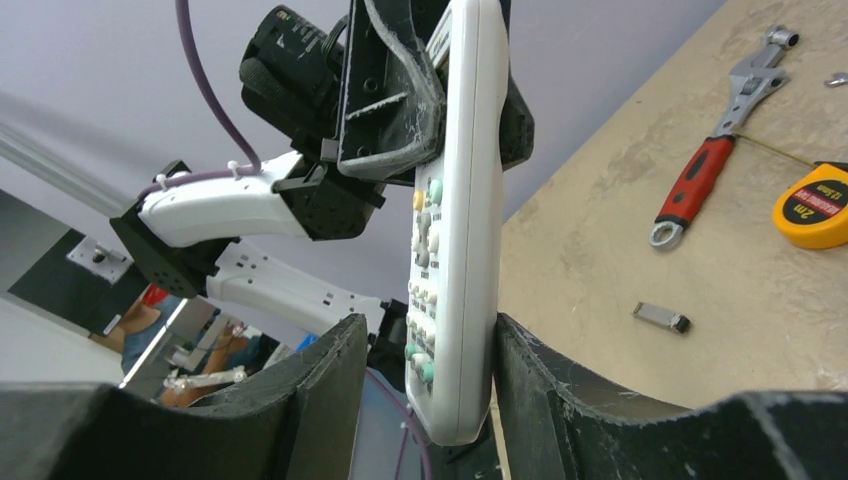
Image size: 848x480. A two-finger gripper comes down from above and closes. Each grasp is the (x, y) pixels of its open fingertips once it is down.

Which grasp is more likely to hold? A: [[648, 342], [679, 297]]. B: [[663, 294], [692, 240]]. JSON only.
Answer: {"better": "A", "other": "misses"}

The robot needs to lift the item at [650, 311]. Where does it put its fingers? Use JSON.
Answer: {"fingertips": [[650, 336], [672, 302]]}

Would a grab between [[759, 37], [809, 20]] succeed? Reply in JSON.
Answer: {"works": false, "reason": "slips"}

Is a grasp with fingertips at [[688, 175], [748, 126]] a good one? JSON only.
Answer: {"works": false, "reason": "finger_hits_object"}

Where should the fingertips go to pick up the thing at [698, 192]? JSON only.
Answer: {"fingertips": [[689, 153], [755, 139]]}

